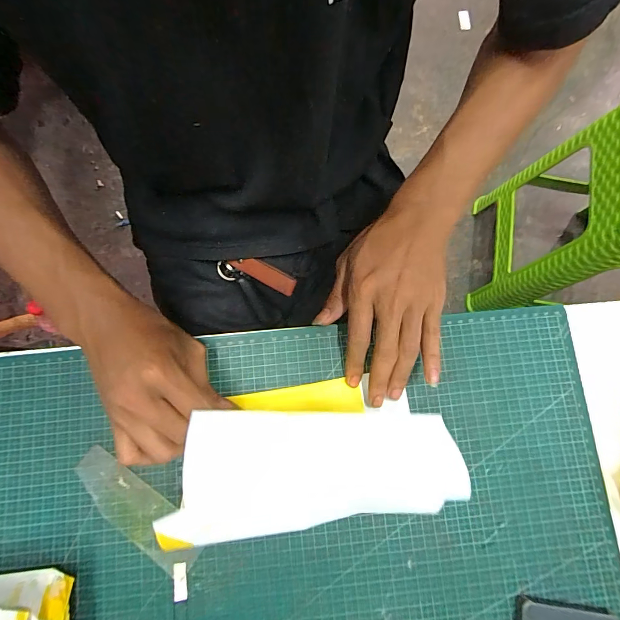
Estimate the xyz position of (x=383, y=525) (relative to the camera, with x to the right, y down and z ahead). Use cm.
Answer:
(6.1, 17.8, 29.0)

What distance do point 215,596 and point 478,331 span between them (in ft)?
1.021

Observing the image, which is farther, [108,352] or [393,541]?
[393,541]

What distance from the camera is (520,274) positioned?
31.86 inches

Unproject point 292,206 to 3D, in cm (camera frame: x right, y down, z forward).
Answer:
(-1.9, -11.1, 37.8)

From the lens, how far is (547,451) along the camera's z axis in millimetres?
301

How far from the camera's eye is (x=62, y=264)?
267mm

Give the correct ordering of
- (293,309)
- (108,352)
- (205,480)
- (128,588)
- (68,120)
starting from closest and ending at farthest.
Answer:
(205,480) < (108,352) < (128,588) < (293,309) < (68,120)

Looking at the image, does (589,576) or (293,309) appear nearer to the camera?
(589,576)

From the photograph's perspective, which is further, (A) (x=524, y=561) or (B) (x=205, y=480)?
(A) (x=524, y=561)

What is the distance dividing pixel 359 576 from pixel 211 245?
0.339m

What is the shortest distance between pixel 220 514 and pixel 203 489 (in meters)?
0.019

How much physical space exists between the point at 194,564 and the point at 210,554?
0.015 metres

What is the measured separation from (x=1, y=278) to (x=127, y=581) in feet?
3.669

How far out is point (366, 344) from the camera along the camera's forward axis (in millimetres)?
292

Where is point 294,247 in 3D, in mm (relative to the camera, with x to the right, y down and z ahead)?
(-17, -68, 386)

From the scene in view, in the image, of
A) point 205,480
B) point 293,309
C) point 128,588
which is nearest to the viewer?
point 205,480

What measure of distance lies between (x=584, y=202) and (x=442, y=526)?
1137 mm

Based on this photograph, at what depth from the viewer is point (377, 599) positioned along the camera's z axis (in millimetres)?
281

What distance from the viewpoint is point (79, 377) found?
0.308 metres

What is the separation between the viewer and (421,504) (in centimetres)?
22.3

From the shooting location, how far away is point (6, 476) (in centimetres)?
29.4

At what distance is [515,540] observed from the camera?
11.43 inches
